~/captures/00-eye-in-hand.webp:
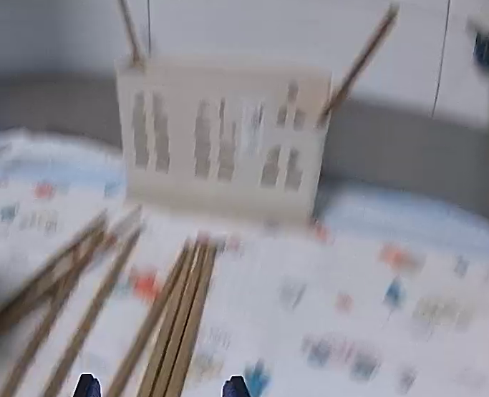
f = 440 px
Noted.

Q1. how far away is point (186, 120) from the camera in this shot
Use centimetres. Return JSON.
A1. {"estimate_cm": 39}

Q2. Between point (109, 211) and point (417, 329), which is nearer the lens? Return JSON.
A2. {"estimate": "point (417, 329)"}

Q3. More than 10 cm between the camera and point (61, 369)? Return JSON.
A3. {"estimate": true}

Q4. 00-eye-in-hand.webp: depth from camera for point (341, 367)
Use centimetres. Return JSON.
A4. {"estimate_cm": 27}

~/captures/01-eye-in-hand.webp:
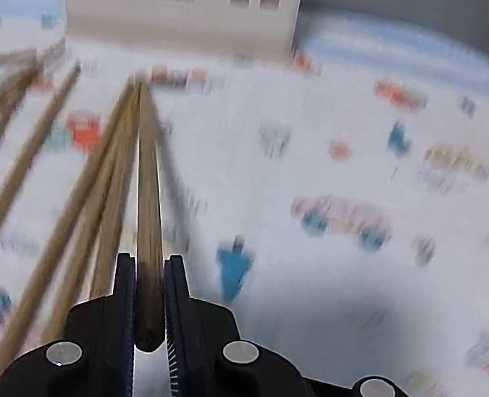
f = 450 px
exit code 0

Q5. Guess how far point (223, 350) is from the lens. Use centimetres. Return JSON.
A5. {"estimate_cm": 8}

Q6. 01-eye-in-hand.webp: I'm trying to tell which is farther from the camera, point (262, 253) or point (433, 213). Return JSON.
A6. {"estimate": "point (433, 213)"}

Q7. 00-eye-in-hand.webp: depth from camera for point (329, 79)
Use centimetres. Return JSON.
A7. {"estimate_cm": 40}

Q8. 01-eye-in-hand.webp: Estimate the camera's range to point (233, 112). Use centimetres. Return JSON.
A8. {"estimate_cm": 29}

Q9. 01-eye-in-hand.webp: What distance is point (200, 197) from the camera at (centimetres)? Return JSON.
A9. {"estimate_cm": 23}

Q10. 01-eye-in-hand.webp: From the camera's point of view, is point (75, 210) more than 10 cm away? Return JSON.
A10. {"estimate": true}

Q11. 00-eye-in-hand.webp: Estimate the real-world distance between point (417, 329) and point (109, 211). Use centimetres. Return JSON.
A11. {"estimate_cm": 30}

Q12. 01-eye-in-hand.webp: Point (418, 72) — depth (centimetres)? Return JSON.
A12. {"estimate_cm": 37}

